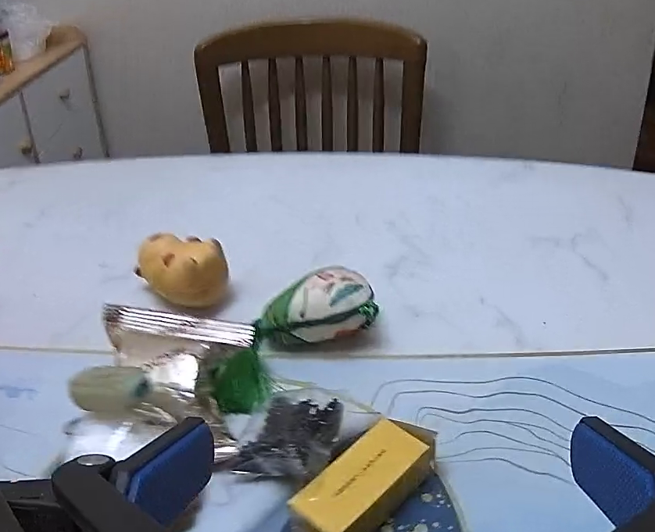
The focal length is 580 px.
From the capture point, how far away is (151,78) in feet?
4.128

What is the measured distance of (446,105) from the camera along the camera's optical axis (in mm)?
1217

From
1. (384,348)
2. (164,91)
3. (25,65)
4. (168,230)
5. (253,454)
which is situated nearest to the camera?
(253,454)

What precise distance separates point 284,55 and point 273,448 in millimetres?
932

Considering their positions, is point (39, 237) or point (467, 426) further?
point (39, 237)

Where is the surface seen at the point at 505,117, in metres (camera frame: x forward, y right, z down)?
(1.209, 0.380, -0.326)

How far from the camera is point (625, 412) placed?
31.2 centimetres

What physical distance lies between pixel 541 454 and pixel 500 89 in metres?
1.032

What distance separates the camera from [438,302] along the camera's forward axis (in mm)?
414

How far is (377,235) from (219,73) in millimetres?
841

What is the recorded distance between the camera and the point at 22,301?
1.476 ft

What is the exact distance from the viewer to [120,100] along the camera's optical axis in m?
1.295

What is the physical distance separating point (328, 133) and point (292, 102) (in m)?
0.099

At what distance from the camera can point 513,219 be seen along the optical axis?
0.495m

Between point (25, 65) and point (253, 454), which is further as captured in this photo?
point (25, 65)

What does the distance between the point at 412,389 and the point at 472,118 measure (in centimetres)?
99.4

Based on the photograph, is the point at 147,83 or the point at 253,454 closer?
the point at 253,454

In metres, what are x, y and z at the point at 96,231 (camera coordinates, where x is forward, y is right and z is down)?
(0.535, -0.223, -0.034)

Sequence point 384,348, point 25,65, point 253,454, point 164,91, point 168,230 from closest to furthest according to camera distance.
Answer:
point 253,454, point 384,348, point 168,230, point 25,65, point 164,91

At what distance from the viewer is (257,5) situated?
1.142 meters

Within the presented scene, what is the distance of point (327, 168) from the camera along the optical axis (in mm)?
600

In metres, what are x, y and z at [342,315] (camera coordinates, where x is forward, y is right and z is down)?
(0.361, 0.009, 0.030)

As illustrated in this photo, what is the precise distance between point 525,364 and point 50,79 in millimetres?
1034
